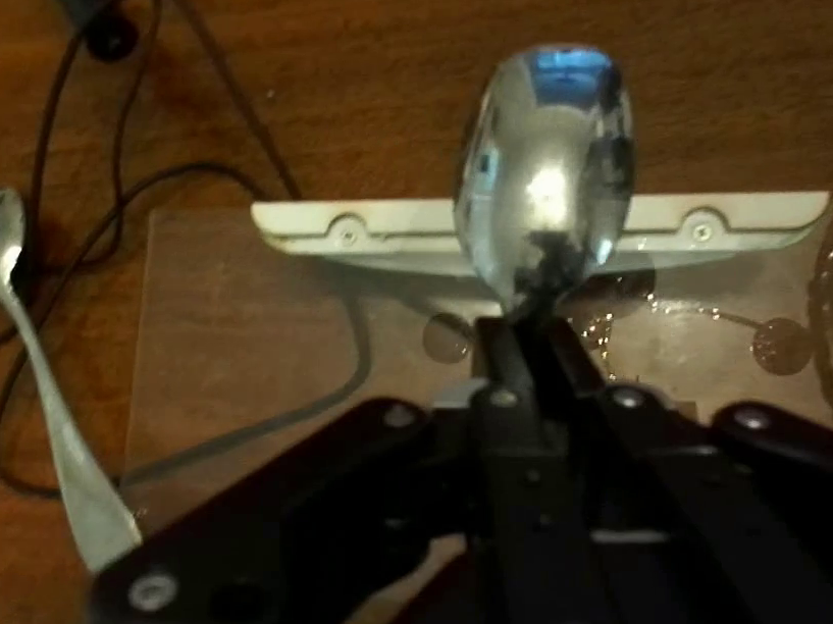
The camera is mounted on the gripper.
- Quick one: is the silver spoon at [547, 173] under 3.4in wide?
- yes
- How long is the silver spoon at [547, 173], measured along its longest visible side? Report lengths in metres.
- approximately 0.058m
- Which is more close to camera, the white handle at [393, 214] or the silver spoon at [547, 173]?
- the silver spoon
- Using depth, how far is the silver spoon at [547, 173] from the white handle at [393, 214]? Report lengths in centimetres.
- approximately 11.8cm
